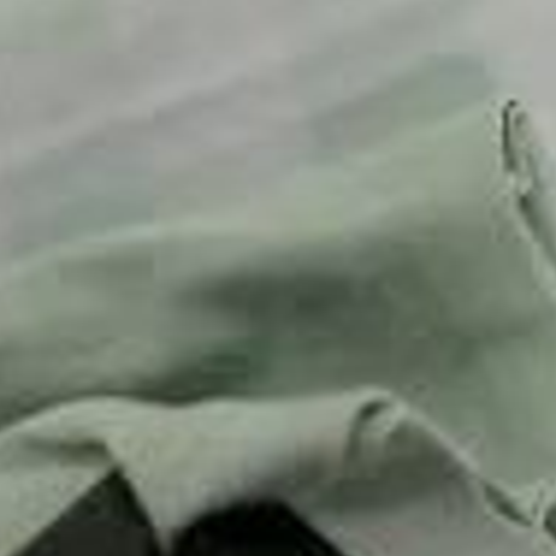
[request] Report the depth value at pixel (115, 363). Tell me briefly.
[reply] The range from the camera to pixel (115, 363) is 276 millimetres.
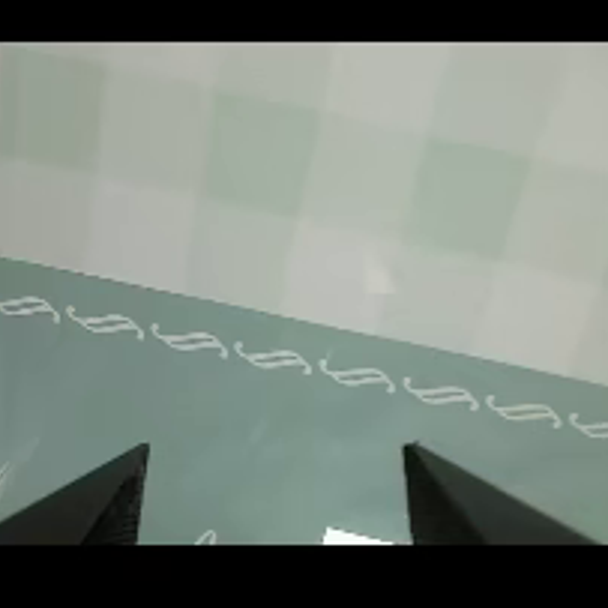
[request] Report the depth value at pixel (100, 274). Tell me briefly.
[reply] The range from the camera to pixel (100, 274) is 280 millimetres.
